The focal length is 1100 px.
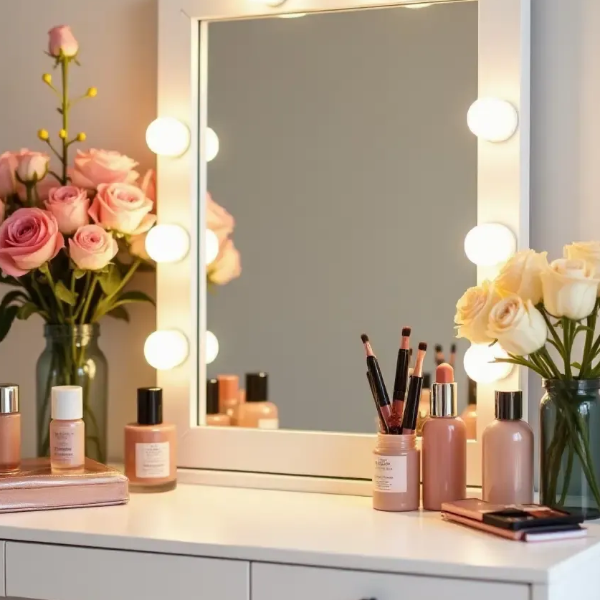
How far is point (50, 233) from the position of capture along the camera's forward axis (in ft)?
5.39

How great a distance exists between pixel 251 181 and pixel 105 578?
0.69 meters

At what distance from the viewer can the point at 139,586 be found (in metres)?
1.38

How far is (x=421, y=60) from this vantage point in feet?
5.50

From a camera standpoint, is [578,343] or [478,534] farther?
[578,343]

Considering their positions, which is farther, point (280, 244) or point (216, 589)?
point (280, 244)

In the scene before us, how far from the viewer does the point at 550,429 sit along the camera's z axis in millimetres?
1456

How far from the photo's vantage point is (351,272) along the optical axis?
5.68ft

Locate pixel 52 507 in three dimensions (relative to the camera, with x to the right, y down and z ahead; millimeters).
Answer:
(-347, 291, 1540)

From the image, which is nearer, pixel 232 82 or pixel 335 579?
pixel 335 579

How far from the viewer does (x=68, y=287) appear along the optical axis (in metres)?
1.75

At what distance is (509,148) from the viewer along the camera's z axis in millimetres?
1611

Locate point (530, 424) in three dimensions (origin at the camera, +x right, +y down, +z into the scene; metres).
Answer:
(0.34, 0.19, 1.65)

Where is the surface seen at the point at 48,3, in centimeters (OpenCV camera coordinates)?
(-44, -52, 194)

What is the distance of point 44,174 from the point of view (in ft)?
5.70

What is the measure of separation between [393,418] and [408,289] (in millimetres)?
236

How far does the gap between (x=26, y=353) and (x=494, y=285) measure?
35.9 inches

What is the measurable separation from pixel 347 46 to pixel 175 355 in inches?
22.0

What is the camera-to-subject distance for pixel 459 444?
4.97ft

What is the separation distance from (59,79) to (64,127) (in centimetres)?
18

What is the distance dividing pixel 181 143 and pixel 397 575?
0.82m
